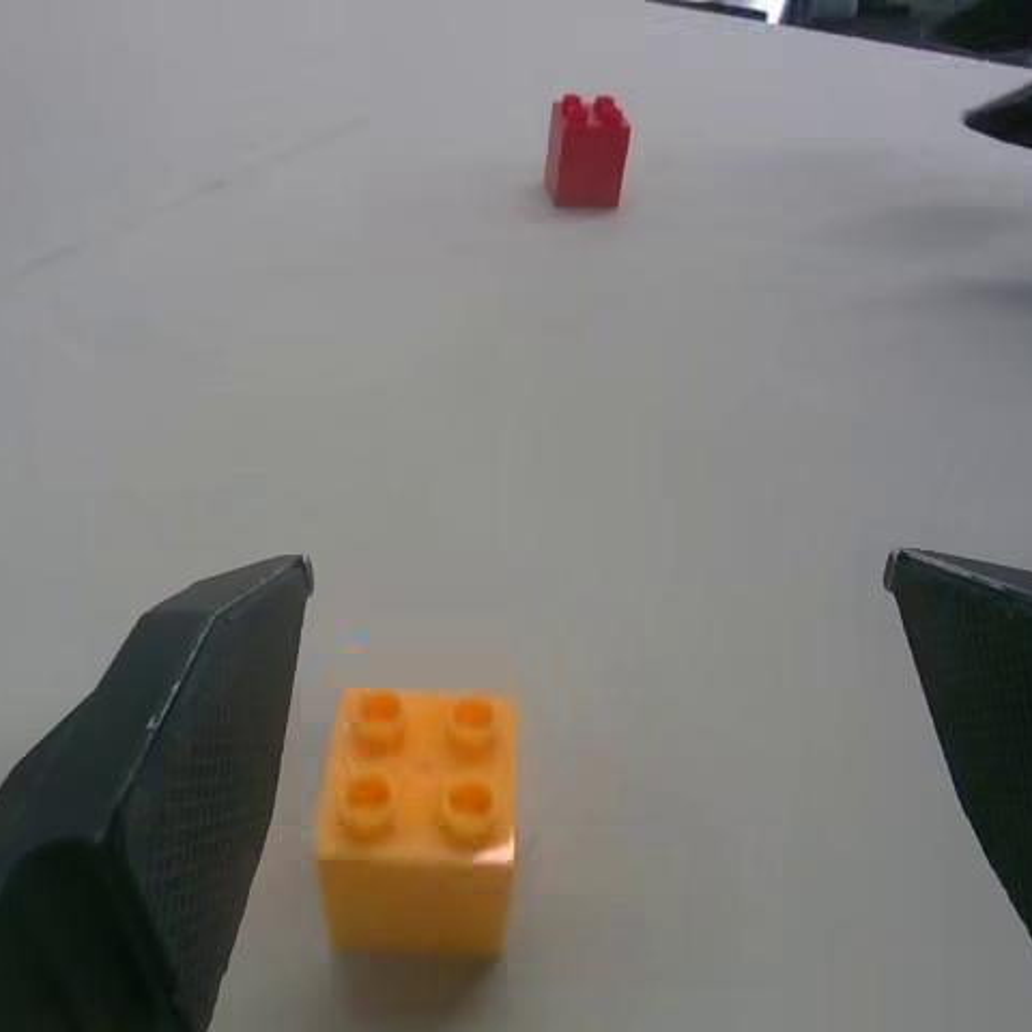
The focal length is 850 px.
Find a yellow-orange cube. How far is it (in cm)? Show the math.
Pixel: (416, 818)
Edge pixels: (413, 953), (421, 691)
Span in the image = √((421 − 413)² + (953 − 691)²) = 262 px
Actual span ≈ 4.3 cm
Distance = focal length × actual span / span in the image = 850 × 4.3 / 262 = 14.0 cm
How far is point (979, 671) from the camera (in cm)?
8.2
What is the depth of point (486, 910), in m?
0.134
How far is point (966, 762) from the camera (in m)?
0.084
